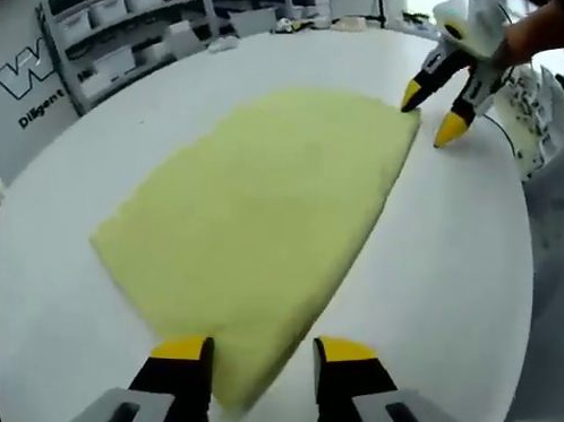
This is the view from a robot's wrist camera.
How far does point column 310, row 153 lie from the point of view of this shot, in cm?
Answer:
22.7 centimeters
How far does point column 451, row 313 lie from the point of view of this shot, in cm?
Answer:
11.4 centimeters
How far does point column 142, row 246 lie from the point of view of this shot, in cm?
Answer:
16.7 centimeters
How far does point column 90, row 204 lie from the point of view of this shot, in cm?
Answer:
23.0 centimeters
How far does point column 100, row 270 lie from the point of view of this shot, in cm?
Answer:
16.2 centimeters
